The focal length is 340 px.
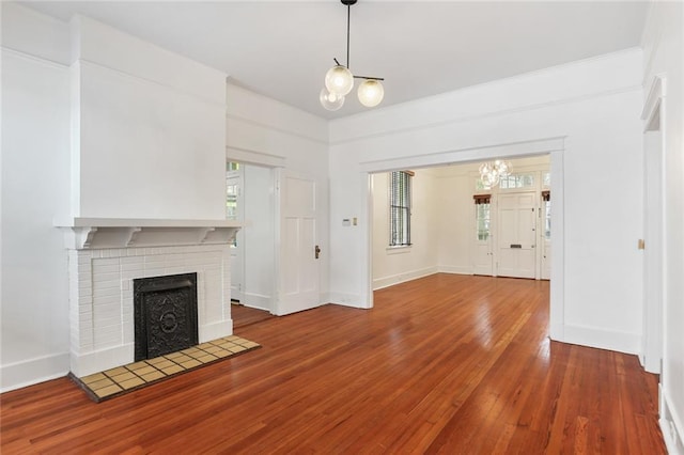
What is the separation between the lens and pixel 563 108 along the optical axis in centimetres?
404

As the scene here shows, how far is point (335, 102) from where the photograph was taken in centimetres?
288

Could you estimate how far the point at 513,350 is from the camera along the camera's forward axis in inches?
146

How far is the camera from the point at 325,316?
5.18 meters

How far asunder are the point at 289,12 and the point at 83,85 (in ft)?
6.44

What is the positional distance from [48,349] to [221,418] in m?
1.91

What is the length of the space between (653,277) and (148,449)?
4404 mm

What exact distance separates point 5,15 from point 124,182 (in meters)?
1.57

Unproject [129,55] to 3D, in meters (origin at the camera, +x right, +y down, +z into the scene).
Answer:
(-2.09, -1.70, 3.40)

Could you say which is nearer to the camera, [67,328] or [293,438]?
[293,438]

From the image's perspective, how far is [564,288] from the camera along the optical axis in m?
4.03

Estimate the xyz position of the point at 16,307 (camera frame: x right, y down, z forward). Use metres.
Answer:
(-2.76, 0.68, 2.93)

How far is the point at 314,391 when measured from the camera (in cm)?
282

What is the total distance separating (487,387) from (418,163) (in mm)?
3260

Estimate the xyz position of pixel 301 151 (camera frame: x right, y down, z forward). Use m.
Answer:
(-0.65, -1.25, 5.63)

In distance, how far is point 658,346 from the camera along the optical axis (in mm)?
3160

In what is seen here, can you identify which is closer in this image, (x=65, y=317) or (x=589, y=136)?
(x=65, y=317)

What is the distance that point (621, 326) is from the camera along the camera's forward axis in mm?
3713

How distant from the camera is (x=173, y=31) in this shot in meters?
3.36

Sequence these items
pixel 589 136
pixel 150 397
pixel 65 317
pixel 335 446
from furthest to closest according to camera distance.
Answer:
1. pixel 589 136
2. pixel 65 317
3. pixel 150 397
4. pixel 335 446

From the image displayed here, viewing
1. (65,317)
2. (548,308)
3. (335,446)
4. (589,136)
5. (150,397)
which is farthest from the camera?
(548,308)

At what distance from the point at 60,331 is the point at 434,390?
3.38 meters

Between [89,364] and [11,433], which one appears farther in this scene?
[89,364]
